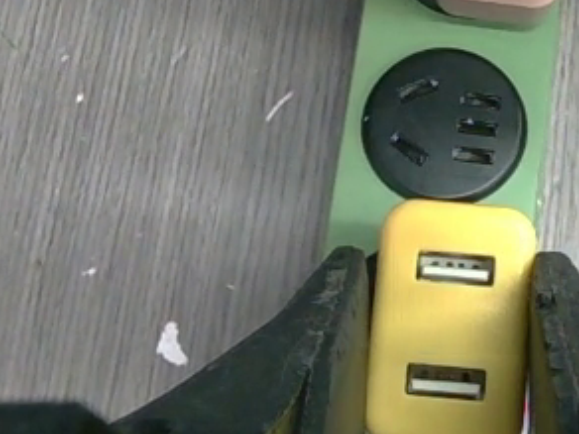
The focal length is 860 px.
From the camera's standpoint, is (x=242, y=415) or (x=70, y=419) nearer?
(x=70, y=419)

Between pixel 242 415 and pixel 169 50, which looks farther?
pixel 169 50

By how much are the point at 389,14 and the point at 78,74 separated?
8.6cm

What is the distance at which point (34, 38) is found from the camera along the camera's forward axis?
23.5 cm

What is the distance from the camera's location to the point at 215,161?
0.22 metres

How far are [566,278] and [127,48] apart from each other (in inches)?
5.77

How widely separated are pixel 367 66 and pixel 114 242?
0.08 meters

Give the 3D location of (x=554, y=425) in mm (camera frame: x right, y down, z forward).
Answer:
(25, 19, 77)

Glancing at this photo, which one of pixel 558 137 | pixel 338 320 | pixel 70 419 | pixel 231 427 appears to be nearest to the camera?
pixel 70 419

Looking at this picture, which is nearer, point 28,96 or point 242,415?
point 242,415

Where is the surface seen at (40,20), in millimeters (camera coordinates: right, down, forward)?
(-63, -51, 236)

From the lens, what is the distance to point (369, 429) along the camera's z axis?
0.451 ft

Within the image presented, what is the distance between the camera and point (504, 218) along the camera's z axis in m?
0.14

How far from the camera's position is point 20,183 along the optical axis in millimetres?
229

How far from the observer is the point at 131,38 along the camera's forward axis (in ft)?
0.76

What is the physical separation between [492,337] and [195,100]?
0.394 ft

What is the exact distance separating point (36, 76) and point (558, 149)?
0.14m

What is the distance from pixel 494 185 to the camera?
179 mm

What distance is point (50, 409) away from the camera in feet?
0.13

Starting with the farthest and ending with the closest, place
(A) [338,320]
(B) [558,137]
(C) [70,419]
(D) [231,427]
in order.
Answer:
(B) [558,137] → (A) [338,320] → (D) [231,427] → (C) [70,419]

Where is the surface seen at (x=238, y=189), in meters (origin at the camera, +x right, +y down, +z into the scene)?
(-0.012, -0.007, 0.222)

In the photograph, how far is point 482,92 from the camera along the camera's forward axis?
18.3 cm

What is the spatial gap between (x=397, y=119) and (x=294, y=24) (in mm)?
56
